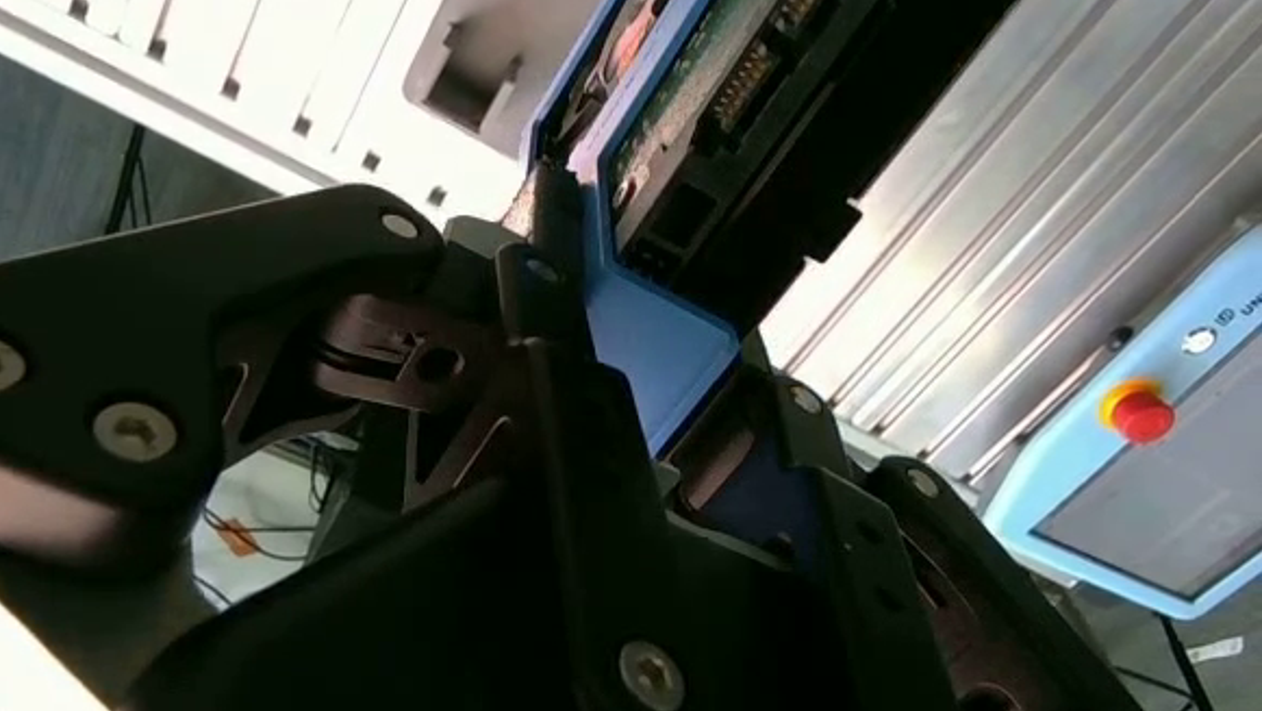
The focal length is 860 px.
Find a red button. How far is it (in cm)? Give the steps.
Position in the image: (1141, 414)
Opposite edges: (1121, 399), (1164, 436)
Span in pixels = √((1164 − 1121)² + (436 − 399)²) = 57 px
Real span ≈ 3.2 cm
Distance = focal length × real span / span in pixels = 860 × 3.2 / 57 = 48.3 cm
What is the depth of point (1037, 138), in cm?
45.4
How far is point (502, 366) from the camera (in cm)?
10.1
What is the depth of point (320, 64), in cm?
43.9
